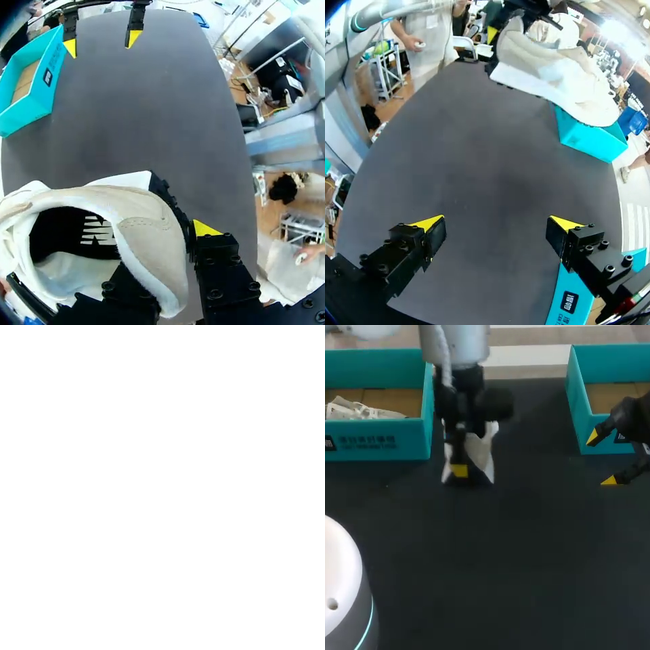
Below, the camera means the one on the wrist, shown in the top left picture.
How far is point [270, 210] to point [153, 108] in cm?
Roughly 178.7 cm.
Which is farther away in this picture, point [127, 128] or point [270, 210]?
Point [270, 210].
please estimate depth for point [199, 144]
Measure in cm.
Roughly 41.8 cm.
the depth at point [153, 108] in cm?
Roughly 40.4 cm.
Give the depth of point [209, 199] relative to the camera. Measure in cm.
Roughly 40.7 cm.
